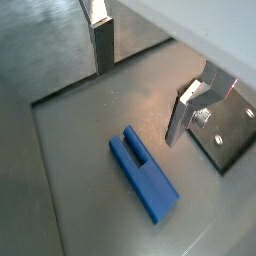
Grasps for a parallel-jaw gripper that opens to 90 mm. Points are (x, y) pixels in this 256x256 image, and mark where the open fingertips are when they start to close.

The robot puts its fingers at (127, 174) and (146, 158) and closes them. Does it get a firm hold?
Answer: No

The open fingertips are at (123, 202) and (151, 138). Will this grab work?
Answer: Yes

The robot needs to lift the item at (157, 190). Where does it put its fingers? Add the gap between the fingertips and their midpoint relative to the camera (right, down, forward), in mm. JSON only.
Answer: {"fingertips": [[122, 188], [157, 155]], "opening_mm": 62, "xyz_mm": [21, 43, 211]}

